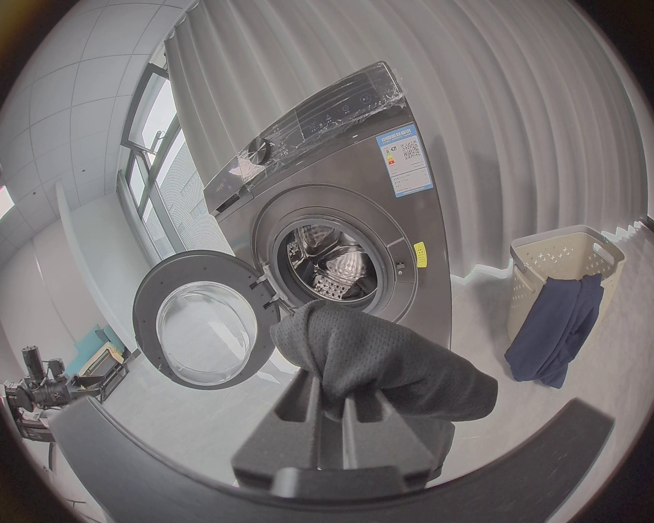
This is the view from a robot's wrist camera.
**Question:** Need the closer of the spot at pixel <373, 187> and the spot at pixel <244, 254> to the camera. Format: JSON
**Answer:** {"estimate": "spot at pixel <373, 187>"}

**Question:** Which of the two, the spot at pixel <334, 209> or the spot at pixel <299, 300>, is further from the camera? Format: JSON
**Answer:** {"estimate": "spot at pixel <299, 300>"}

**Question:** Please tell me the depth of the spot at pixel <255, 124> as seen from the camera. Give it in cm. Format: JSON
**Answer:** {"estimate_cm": 77.3}

